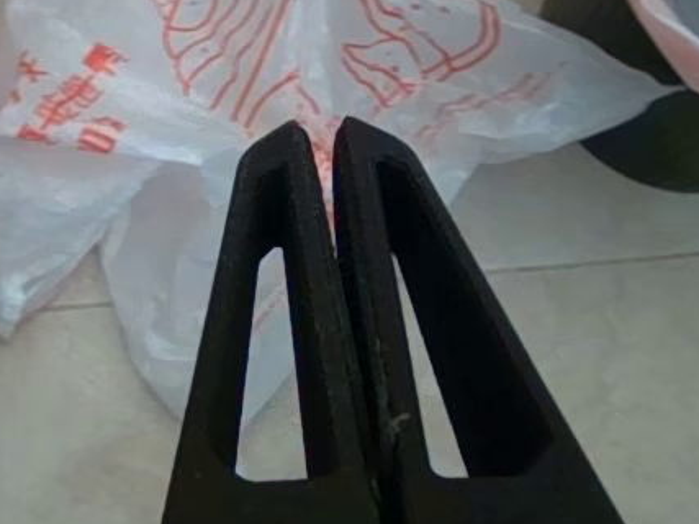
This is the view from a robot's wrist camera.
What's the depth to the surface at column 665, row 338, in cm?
Roughly 71.6 centimetres from the viewpoint.
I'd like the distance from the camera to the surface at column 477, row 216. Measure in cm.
It's about 71.9 centimetres away.
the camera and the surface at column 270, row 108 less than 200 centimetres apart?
Yes.
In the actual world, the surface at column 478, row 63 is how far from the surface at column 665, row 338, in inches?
8.8 inches
